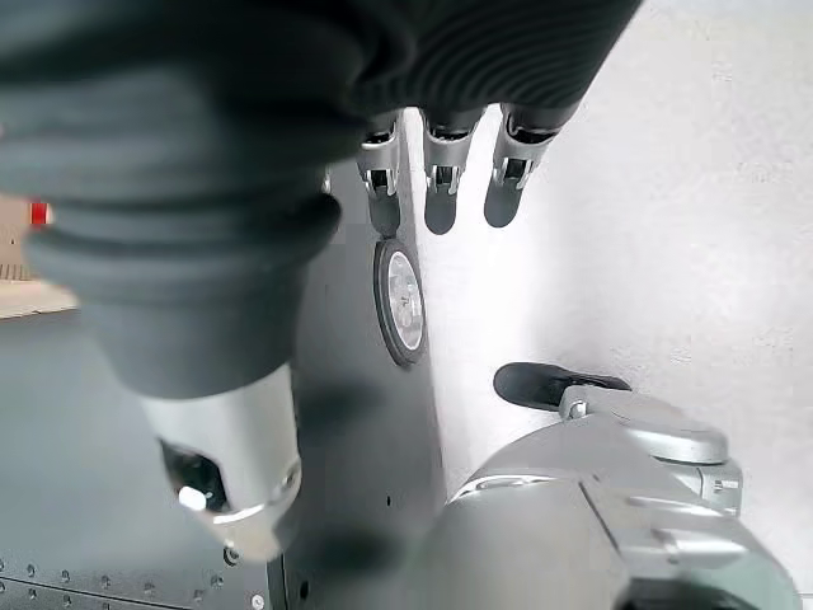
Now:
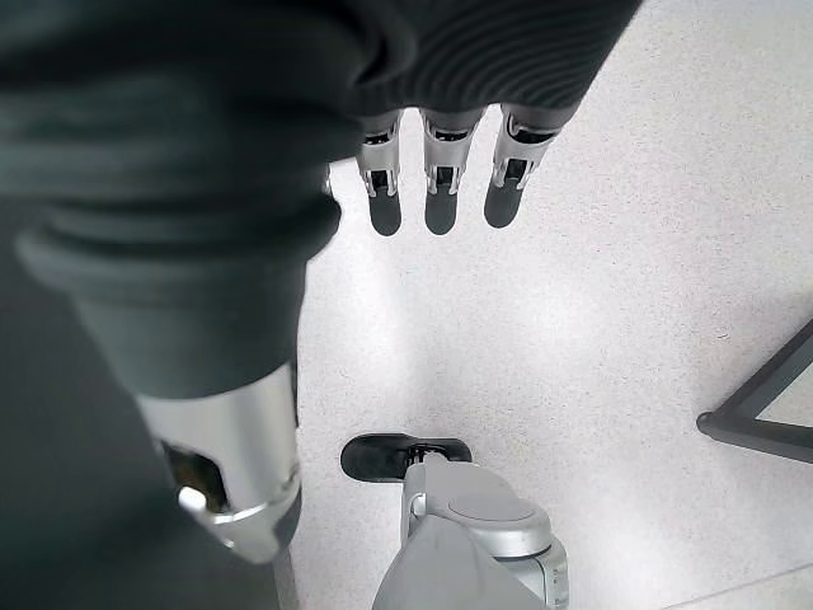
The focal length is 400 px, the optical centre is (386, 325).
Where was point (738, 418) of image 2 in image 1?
out of view
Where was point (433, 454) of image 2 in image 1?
[593, 386]
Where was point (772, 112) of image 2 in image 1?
out of view
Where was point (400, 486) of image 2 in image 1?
[550, 415]
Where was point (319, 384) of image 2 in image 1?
[476, 311]
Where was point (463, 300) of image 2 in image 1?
[643, 233]
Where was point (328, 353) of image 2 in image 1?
[487, 283]
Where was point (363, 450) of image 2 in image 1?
[516, 376]
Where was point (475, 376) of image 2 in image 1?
[648, 316]
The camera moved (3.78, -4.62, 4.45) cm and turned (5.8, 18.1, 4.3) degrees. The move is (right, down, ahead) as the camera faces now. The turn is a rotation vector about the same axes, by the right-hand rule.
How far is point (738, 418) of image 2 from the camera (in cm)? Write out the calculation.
Same point in image 1: out of view, so can't triangulate
Estimated depth ~ 50.6 cm
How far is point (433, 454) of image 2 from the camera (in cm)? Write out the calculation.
Same point in image 1: (593, 386)
Lens distortion: small
Corrected for the turn = (593, 386) rotated by (-5.8, -18.1, -4.3) degrees = (458, 410)
Disparity in y = 410 - 454 = -44 px
Pixels from centre = 410 - 325 = 85 px
Depth = (focal length * move down - pixels from centre * move ahead) / disparity = (400 * (-4.62) - 85 * 4.45) / (-44) = (-1848 - 378.25) / (-44) = -2226.25 / (-44) = 50.6 cm
